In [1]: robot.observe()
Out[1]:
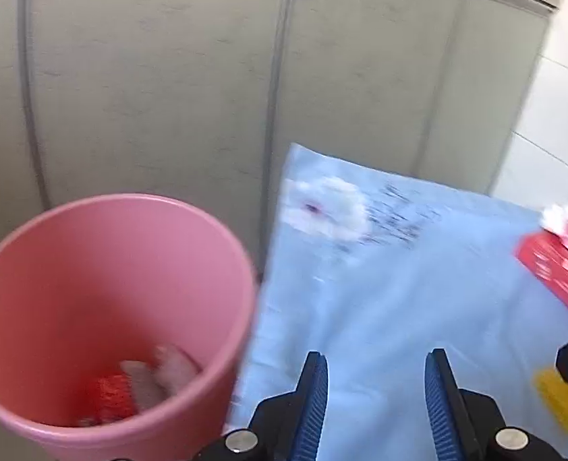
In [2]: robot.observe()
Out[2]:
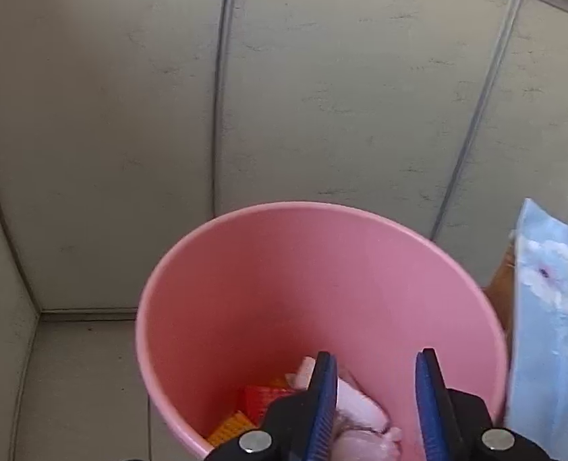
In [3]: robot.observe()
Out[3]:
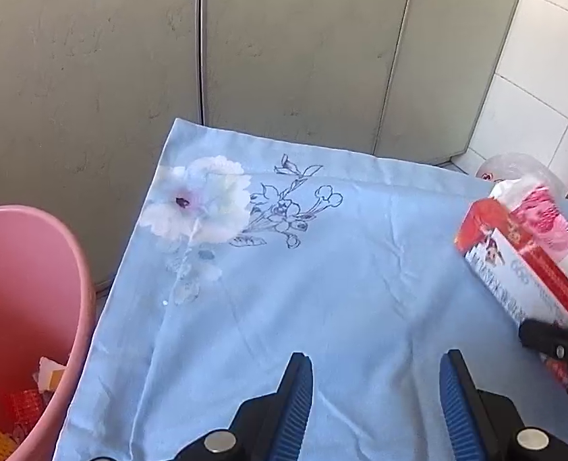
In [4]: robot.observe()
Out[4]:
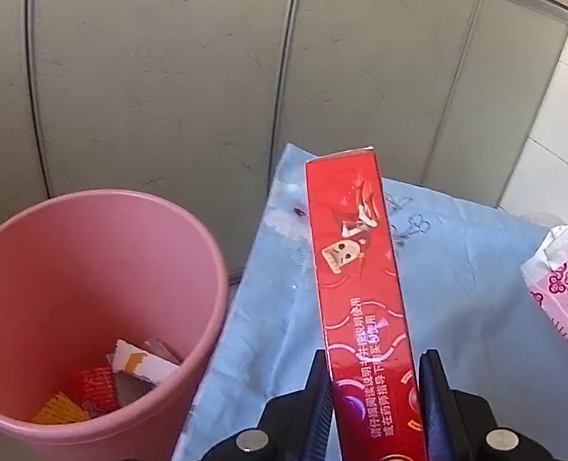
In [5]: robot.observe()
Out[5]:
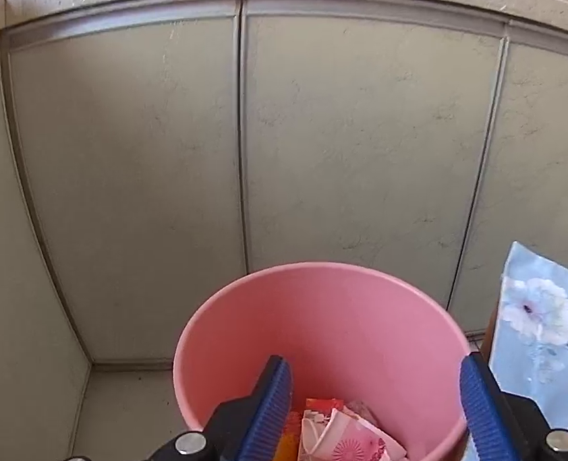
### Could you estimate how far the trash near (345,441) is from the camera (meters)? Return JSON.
{"estimate_m": 0.336}

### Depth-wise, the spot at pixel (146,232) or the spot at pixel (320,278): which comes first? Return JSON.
{"estimate": "spot at pixel (320,278)"}

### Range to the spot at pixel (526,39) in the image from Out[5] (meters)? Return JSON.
{"estimate_m": 0.528}

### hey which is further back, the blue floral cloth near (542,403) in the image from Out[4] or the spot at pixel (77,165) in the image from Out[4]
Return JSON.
{"estimate": "spot at pixel (77,165) in the image from Out[4]"}

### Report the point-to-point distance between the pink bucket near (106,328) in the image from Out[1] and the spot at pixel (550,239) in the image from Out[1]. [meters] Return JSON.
{"estimate_m": 0.441}

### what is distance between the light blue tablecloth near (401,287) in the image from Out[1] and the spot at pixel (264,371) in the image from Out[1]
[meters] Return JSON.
{"estimate_m": 0.130}

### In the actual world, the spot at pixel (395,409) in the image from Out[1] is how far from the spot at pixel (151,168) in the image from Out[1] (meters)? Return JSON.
{"estimate_m": 0.558}

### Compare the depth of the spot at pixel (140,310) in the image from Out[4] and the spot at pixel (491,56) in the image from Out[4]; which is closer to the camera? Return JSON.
{"estimate": "spot at pixel (140,310) in the image from Out[4]"}

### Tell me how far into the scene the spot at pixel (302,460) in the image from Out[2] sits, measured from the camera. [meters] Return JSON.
{"estimate_m": 0.076}

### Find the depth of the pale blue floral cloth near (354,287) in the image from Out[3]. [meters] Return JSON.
{"estimate_m": 0.250}

